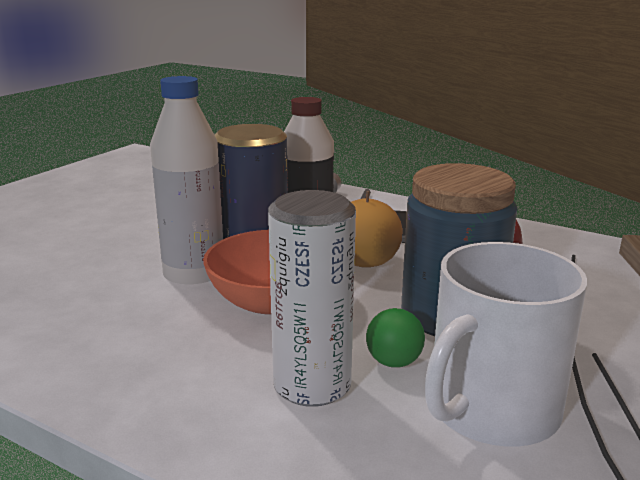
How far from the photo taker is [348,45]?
489.4cm

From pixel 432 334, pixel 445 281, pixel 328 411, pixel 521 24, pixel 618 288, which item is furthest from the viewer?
pixel 521 24

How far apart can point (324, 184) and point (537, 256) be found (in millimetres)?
288

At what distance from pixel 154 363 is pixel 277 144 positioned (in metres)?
0.218

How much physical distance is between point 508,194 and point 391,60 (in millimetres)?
4173

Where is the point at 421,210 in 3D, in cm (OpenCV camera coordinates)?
(7.4, -2.1, 49.3)

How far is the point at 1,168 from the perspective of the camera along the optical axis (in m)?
3.493

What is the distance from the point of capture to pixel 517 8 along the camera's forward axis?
3.463 metres

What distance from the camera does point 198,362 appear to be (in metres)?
0.491

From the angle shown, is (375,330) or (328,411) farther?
(375,330)

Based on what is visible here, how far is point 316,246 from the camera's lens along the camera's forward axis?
395 millimetres

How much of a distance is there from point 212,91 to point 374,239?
4927 mm

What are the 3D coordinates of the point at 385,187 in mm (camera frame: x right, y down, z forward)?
(312, -250, 3244)

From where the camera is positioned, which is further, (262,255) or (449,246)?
(262,255)

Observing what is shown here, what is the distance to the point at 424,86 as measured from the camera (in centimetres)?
423.5

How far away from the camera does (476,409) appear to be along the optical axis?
1.336 ft

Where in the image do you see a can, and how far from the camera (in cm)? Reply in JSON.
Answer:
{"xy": [312, 295], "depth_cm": 40.7}

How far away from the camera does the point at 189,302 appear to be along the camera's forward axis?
57.3 cm
